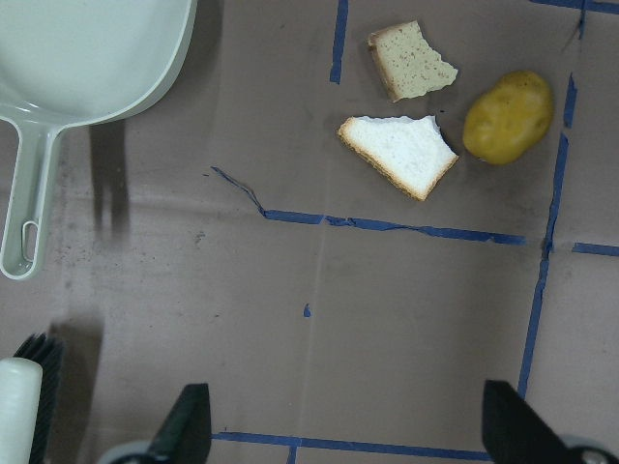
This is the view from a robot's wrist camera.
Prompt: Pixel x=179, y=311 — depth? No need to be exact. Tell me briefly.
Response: Approximately 18 inches.

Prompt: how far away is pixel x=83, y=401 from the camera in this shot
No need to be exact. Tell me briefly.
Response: About 18 inches.

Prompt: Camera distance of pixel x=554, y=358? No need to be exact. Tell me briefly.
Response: About 19 inches.

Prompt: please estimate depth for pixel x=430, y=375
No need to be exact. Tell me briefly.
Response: That's 19 inches.

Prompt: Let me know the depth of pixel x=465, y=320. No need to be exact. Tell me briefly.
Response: 18 inches, roughly.

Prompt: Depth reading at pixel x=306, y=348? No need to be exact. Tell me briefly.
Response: It's roughly 18 inches from the lens.

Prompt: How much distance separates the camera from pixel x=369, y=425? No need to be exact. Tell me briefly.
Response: Approximately 19 inches.

